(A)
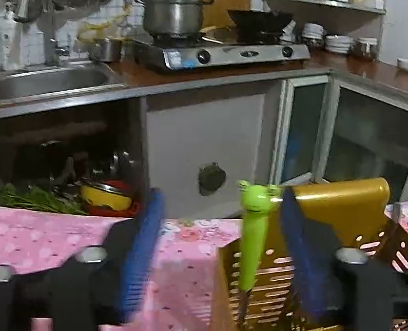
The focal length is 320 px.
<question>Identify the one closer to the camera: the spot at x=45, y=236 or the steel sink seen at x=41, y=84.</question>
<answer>The spot at x=45, y=236</answer>
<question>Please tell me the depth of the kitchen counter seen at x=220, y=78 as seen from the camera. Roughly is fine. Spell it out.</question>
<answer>One hundred five centimetres</answer>
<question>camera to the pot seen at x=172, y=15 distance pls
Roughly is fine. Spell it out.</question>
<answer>One hundred seven centimetres</answer>
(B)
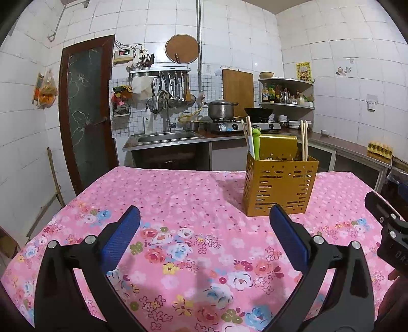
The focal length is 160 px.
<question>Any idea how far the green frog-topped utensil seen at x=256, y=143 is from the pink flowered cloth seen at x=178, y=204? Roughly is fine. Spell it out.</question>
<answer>Twenty-three centimetres</answer>
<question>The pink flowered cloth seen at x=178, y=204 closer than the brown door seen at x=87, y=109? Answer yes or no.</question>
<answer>Yes</answer>
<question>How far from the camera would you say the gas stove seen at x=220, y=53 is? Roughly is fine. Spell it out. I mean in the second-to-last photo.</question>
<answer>One hundred nine centimetres</answer>
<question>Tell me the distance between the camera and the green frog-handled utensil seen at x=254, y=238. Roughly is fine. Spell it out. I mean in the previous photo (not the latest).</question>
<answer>Nineteen centimetres</answer>
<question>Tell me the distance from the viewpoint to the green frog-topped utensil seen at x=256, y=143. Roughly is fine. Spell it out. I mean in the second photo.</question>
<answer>Thirty-three centimetres</answer>
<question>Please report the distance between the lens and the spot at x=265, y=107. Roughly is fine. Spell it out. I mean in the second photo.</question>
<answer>One hundred eighty-eight centimetres</answer>
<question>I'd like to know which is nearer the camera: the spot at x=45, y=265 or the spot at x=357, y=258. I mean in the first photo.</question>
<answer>The spot at x=357, y=258</answer>
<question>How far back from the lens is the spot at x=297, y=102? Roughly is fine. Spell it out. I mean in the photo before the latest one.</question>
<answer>One hundred thirty-one centimetres</answer>
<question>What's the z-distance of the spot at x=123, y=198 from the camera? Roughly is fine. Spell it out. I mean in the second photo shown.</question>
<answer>Thirty-seven centimetres</answer>
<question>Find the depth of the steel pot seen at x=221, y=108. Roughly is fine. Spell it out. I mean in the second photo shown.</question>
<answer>One hundred thirty-two centimetres</answer>
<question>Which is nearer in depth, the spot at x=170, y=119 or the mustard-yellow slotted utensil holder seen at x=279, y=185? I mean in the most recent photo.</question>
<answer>The mustard-yellow slotted utensil holder seen at x=279, y=185</answer>
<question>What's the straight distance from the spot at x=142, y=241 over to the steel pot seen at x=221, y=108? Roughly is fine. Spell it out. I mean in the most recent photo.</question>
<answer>One hundred twenty-six centimetres</answer>
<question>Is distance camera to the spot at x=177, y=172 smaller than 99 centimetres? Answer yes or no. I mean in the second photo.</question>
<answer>Yes</answer>
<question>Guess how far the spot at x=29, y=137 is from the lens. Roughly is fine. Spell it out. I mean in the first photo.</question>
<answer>Eighty-eight centimetres</answer>
